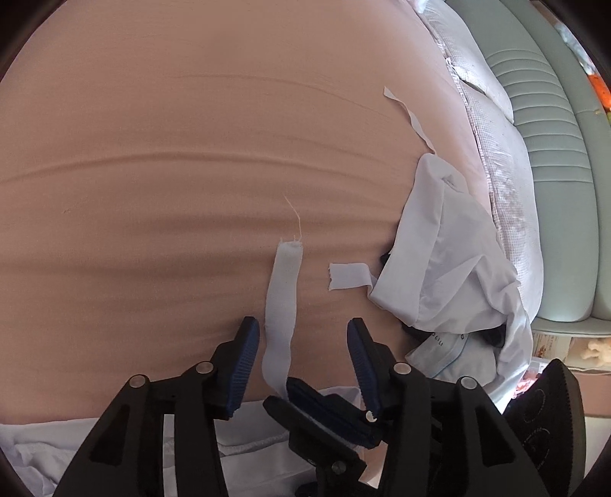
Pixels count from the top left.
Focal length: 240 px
Operator: If you measured straight from the spot at pixel (x=336, y=147) to the spot at pixel (x=151, y=346) with a ruler, what would you get?
A. 28 centimetres
B. 17 centimetres
Robot: B
Operator: Say the depth of the spot at pixel (x=348, y=388).
A. 23 centimetres
B. 15 centimetres
Robot: B
Operator: I want to know how far the spot at pixel (x=151, y=346) is from the camera.
A. 18 centimetres
B. 33 centimetres
C. 10 centimetres
Robot: C
Operator: What's the z-distance of the spot at pixel (x=271, y=399) from the camera?
A. 16 centimetres
B. 11 centimetres
Robot: B
Operator: Any idea how far the spot at pixel (x=348, y=388) is from the spot at pixel (x=407, y=351)?
A. 9 centimetres
B. 42 centimetres
C. 92 centimetres
D. 19 centimetres
Robot: A
